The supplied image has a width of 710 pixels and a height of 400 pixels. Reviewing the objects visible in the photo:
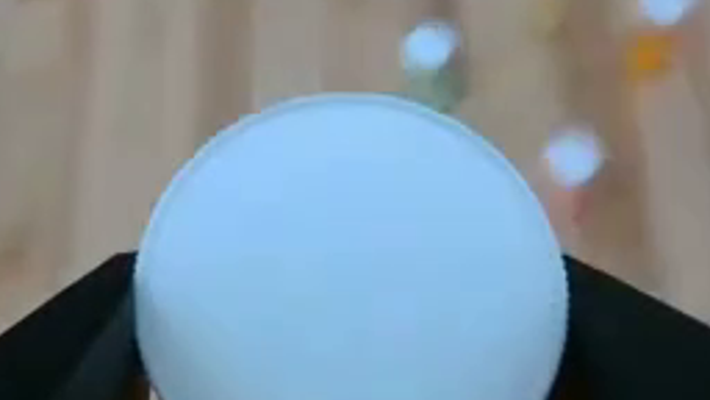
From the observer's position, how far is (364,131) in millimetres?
97

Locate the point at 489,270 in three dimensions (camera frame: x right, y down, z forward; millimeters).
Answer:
(13, 7, 94)

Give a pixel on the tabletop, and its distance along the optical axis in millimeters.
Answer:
(101, 43), 580 millimeters

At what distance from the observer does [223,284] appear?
92 millimetres

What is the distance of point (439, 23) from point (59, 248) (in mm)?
270

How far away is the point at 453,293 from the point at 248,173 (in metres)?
0.025

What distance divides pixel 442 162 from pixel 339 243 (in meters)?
0.014

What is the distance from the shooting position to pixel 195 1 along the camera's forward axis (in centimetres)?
58.4

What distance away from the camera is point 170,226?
95mm

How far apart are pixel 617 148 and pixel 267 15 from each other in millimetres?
228

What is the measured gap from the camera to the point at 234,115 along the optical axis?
54.9 cm

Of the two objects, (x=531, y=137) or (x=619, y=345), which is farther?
(x=531, y=137)

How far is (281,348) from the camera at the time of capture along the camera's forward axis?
0.091 metres

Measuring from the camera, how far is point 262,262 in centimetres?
9.3

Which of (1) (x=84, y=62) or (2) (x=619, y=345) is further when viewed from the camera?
(1) (x=84, y=62)

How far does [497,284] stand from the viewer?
0.093m

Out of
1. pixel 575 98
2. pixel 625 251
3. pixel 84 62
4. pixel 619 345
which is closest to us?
pixel 619 345

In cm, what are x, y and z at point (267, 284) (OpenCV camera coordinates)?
(-0.9, 0.9, 9.3)
